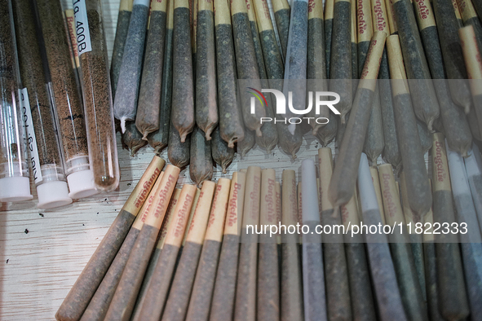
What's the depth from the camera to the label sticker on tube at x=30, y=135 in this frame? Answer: 11.2 in.
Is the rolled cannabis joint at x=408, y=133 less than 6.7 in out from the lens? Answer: No.
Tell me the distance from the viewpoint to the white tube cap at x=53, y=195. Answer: 10.9 in.
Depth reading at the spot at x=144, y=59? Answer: 11.7 in.
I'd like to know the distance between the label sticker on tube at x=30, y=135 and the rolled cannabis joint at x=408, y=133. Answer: 9.0 in.
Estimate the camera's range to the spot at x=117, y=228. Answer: 10.7 in.
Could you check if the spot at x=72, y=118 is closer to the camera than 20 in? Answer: Yes.
